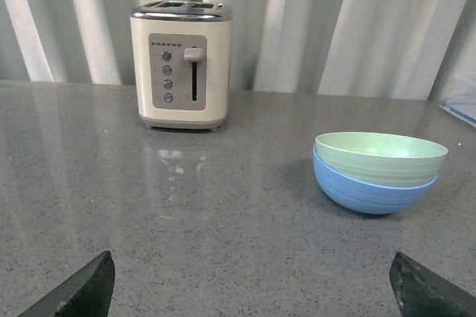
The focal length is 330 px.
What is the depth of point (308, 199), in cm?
40.0
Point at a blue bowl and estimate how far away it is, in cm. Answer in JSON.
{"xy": [357, 195], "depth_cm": 34.1}
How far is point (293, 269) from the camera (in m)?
0.30
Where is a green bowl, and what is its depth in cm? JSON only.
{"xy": [374, 158], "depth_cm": 31.4}
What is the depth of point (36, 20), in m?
0.71
